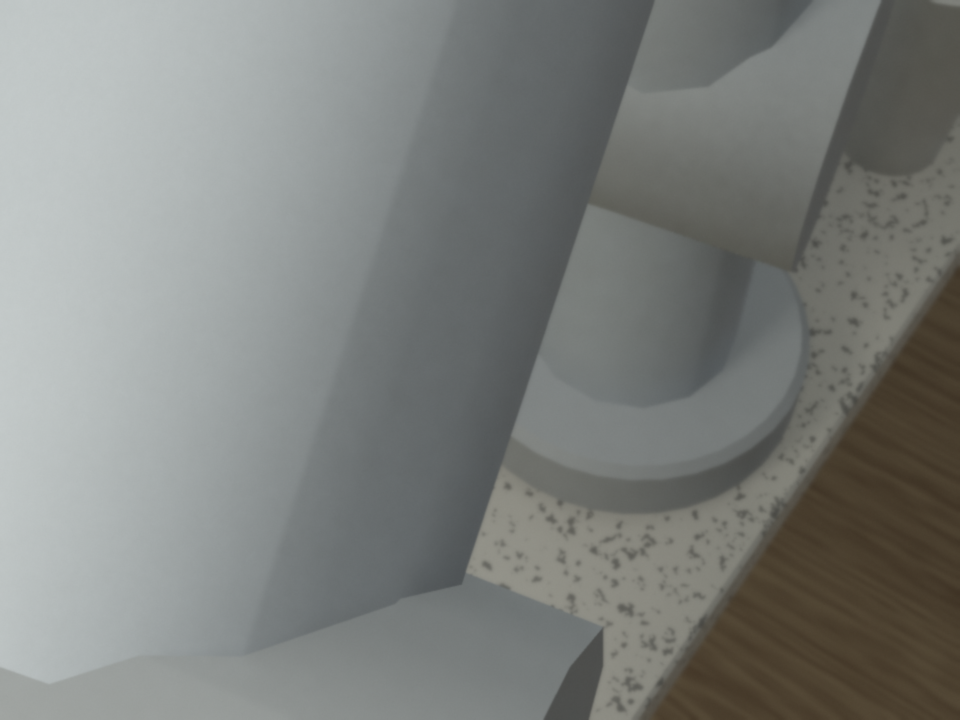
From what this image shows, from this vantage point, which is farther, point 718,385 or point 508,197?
point 718,385

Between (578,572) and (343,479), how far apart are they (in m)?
0.448

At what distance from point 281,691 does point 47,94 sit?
6.9 centimetres

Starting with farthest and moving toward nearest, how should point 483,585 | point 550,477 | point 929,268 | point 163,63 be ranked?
1. point 929,268
2. point 550,477
3. point 483,585
4. point 163,63

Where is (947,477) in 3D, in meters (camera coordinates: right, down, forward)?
(0.489, 0.123, 1.677)

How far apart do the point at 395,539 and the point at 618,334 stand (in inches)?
15.85

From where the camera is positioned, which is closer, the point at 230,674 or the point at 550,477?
the point at 230,674

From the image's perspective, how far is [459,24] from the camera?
6.86 inches

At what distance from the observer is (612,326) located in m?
0.579

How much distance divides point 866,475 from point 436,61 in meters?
1.566

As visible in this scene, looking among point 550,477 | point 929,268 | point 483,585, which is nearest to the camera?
point 483,585

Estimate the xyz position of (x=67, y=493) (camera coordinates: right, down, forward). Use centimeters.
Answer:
(-4.4, 1.4, 17.1)

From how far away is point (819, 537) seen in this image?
163.5cm

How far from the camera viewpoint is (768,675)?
1.550 meters

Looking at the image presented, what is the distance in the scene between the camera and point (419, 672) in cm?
17.9

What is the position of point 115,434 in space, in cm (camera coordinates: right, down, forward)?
(-3.9, 0.8, 17.0)

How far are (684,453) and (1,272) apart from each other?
456 mm

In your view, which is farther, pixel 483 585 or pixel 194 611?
pixel 483 585

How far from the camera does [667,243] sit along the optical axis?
21.08 inches

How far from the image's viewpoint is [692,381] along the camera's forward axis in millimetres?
614

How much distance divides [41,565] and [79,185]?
41mm

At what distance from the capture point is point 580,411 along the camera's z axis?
619 millimetres

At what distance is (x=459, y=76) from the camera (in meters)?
0.176
